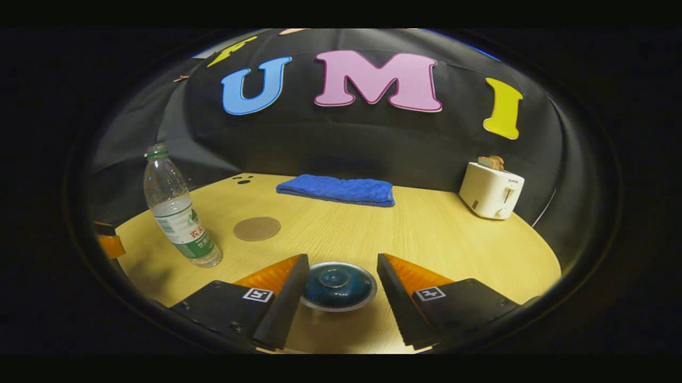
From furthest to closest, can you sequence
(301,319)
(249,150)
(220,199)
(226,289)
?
(249,150)
(220,199)
(301,319)
(226,289)

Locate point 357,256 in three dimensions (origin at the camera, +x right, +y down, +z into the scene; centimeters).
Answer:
(2.6, 9.3, 23.9)

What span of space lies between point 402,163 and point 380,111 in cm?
20.1

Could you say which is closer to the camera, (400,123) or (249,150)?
(400,123)

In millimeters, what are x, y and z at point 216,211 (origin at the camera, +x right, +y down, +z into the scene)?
(-329, 21, 323)

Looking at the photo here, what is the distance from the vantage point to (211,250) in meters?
0.174

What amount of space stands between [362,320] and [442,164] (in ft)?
1.730

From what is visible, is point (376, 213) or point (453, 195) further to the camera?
point (453, 195)

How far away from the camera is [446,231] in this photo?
0.980 ft

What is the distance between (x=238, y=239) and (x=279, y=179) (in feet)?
1.232

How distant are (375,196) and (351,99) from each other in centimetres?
32.5

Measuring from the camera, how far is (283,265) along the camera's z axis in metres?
0.120

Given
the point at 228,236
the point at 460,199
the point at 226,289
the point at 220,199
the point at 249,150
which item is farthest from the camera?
the point at 249,150

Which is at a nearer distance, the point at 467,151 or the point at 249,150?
the point at 467,151

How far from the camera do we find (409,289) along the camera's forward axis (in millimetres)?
79

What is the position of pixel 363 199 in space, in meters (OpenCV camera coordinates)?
(0.055, -0.015, 0.412)

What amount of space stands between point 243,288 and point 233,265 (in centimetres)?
17.0

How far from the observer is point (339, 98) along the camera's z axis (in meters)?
0.364

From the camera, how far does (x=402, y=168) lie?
487 mm

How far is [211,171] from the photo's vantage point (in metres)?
0.544

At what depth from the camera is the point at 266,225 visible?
0.301m

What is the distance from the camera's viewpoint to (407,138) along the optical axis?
16.20 inches

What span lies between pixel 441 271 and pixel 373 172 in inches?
16.18
